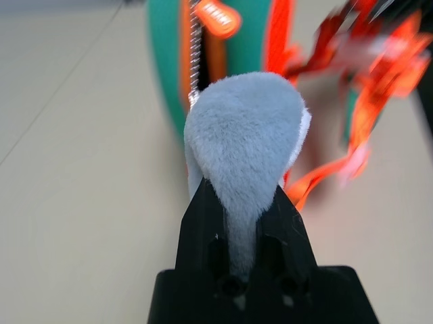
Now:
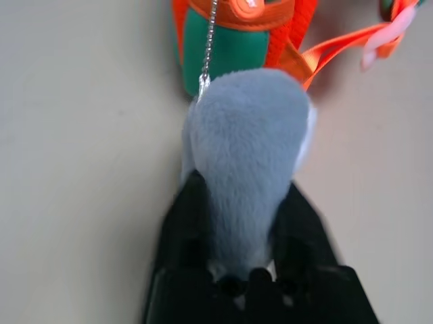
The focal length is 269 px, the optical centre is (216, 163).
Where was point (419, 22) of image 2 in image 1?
[385, 107]
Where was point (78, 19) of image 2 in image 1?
[119, 162]
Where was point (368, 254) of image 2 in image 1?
out of view
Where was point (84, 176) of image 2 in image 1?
[140, 296]
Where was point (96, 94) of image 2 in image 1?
[139, 222]
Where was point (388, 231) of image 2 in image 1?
[398, 309]
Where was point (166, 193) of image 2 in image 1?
hidden
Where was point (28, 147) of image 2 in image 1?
[96, 277]
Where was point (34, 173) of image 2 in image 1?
[103, 299]
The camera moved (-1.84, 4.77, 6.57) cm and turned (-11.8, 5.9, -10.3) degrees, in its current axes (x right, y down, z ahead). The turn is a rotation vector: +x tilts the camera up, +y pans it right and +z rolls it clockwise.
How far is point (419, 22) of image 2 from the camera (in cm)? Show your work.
Same point in image 1: (385, 107)
Lens distortion: small
Corrected for the turn = (385, 107) rotated by (11.8, -5.9, 10.3) degrees = (368, 81)
Parallax in y = 81 - 22 = 59 px
Pixels from centre = 81 - 163 = -82 px
Depth = (focal length * move down - pixels from centre * move ahead) / parallax = (269 * 4.77 - (-82) * 6.57) / 59 = (1283.13 - (-538.74)) / 59 = 1821.87 / 59 = 30.9 cm
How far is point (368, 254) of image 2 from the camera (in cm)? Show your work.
Same point in image 1: out of view, so can't triangulate
Depth by eye ≈ 19.2 cm
